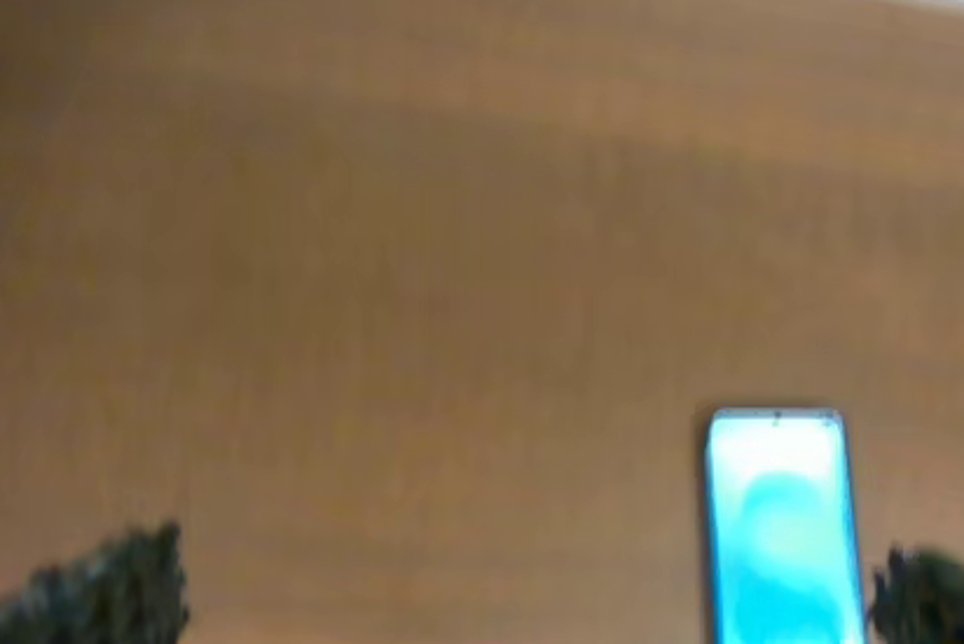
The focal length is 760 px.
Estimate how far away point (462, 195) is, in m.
0.41
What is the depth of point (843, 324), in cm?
42.3
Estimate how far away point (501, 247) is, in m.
0.41
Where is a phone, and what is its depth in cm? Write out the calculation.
Pixel: (787, 577)
Edge pixels: (712, 576), (856, 567)
Size in the image = sqrt((856 - 712)**2 + (576 - 567)**2) = 144 px
Real size ~ 7.5 cm
Distance = focal length * real size / size in the image = 760 * 7.5 / 144 = 39.6 cm
